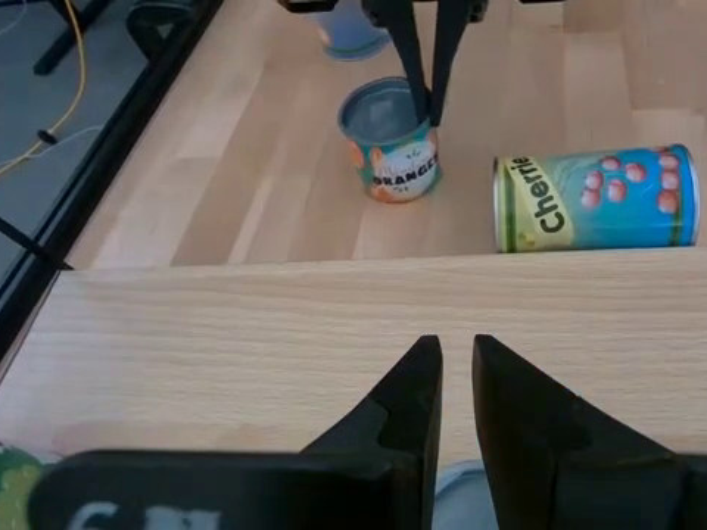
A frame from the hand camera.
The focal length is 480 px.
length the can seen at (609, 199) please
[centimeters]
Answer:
9.8
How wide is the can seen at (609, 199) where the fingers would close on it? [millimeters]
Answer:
50
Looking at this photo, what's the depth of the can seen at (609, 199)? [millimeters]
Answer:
238
